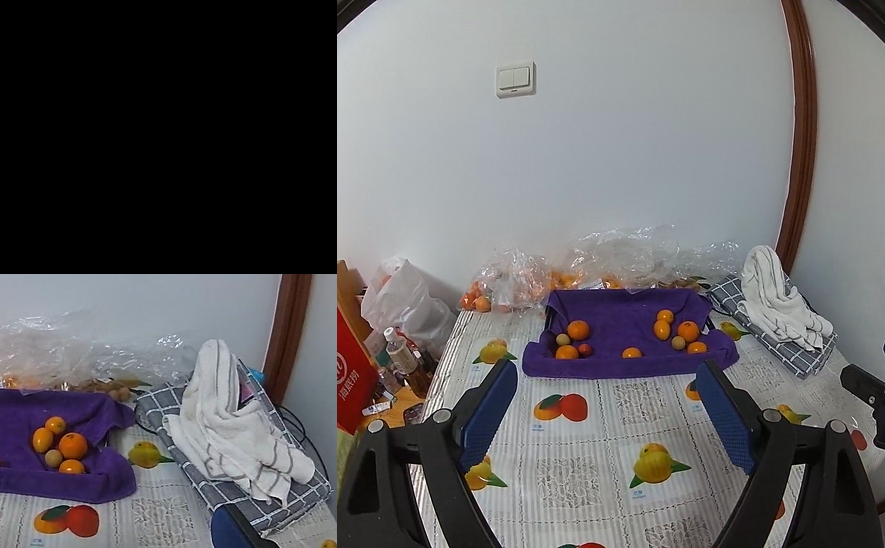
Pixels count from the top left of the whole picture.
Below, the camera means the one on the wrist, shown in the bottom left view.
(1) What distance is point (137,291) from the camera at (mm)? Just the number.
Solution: 601
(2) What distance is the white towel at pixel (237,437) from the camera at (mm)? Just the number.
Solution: 442
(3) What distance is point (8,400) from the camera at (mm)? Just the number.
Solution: 522
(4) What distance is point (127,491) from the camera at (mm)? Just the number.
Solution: 421
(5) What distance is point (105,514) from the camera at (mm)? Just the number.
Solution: 386
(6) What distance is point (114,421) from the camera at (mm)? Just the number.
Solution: 499
